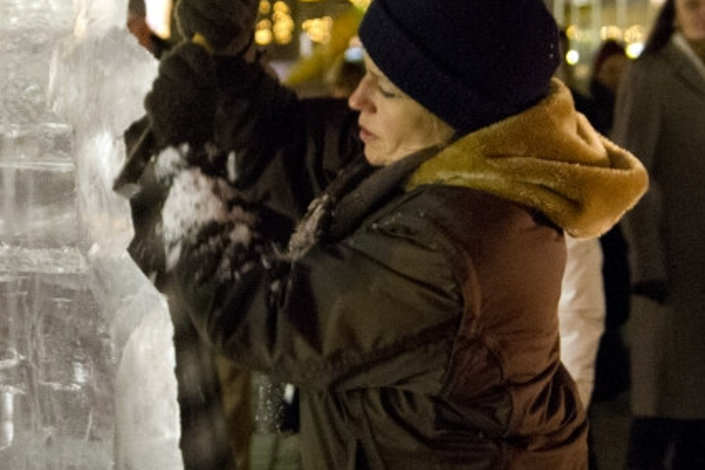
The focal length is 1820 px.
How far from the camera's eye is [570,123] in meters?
2.95

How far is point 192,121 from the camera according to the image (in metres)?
2.84

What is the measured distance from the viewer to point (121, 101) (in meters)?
2.95

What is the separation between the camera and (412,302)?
8.85ft

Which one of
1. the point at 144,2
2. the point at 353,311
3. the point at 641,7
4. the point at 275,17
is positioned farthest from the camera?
the point at 275,17

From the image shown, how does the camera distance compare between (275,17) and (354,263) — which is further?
(275,17)

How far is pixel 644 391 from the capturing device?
242 inches

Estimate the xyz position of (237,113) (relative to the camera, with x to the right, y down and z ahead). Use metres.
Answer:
(-0.25, -0.27, 3.97)

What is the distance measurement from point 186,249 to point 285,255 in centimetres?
17

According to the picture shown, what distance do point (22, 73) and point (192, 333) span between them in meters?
1.56

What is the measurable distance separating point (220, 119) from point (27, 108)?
1063 mm

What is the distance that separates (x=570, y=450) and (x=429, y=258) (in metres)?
0.48

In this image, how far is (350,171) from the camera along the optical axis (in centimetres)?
315

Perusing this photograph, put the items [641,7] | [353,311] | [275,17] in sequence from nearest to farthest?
[353,311]
[641,7]
[275,17]

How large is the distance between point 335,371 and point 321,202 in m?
0.43

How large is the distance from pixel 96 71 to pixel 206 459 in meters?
1.53

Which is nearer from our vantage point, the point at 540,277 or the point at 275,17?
the point at 540,277

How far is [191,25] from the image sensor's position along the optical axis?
4.06 metres

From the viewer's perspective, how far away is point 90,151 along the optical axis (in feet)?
9.48

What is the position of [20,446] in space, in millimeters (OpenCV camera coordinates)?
(-529, 337, 2868)

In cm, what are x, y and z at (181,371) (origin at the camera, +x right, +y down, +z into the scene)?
(-40, 32, 421)

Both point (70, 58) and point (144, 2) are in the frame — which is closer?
point (70, 58)

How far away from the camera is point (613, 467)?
28.7ft
